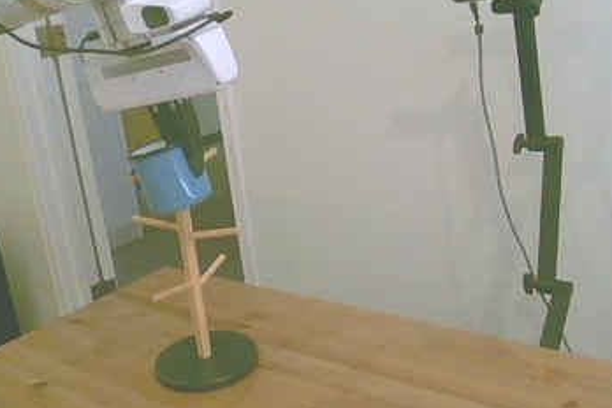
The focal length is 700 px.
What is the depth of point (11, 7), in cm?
67.9
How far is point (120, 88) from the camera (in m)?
0.810
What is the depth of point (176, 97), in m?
0.782
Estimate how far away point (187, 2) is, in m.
0.715
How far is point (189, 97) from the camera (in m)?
0.793
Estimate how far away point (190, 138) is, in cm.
80.6
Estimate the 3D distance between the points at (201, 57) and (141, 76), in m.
0.096
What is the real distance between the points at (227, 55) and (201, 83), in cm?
4.1
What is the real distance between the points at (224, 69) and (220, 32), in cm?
4.1
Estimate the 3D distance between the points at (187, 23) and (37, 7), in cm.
14.7
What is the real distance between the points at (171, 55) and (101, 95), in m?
0.130
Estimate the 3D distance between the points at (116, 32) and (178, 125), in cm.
12.5
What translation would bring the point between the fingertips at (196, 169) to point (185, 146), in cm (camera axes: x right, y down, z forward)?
-1.0, -2.6, -2.5
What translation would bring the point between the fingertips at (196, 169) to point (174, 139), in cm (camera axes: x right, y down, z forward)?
-2.2, -3.4, -2.1
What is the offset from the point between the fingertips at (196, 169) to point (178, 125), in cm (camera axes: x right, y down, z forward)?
-1.6, -4.9, -3.5
